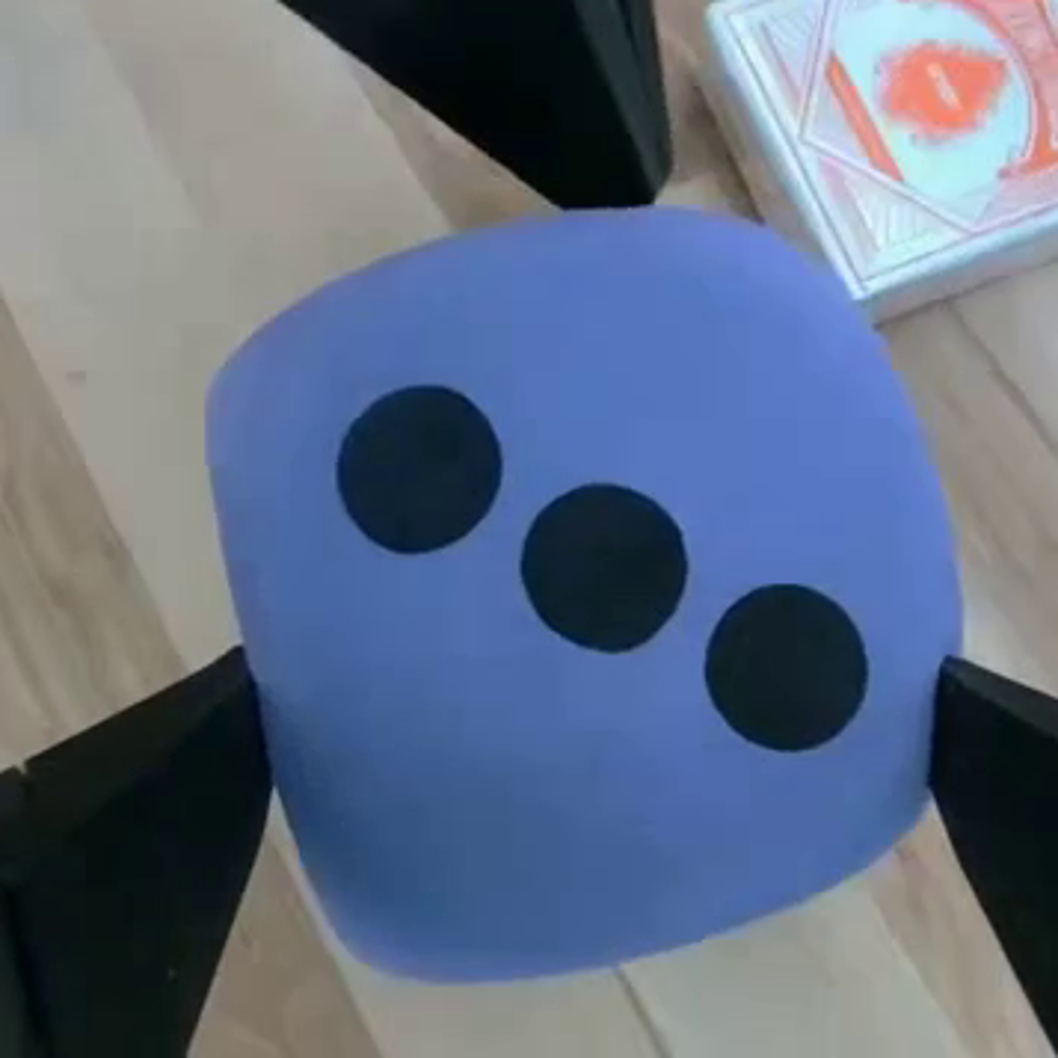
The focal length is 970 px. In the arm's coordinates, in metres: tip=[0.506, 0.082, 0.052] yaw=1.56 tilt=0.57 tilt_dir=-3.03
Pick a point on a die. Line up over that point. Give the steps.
Die: at (588, 588)
Going straight down, the gripper lands at: (606, 692)
Gap right in the picture ≈ -0.002 m
Gap up in the picture ≈ 0.009 m
Picture right, in the arm's axes = (cos(yaw), sin(yaw)) = (cos(1.56), sin(1.56)) = (0.011, 1.000)
Picture up, in the arm's axes = (-sin(yaw), cos(yaw)) = (-1.000, 0.011)
Move = gap right · picture right + gap up · picture up = -0.002 · (0.011, 1.000) + 0.009 · (-1.000, 0.011) = (-0.009, -0.002) m
Target = tip + move = (0.506, 0.082) + (-0.009, -0.002) = (0.497, 0.080) m
Length of the move = √((-0.009)² + (-0.002)²) = 0.009 m
Lined up before the move (within 0.02 m)? 0.009 < 0.02, so yes
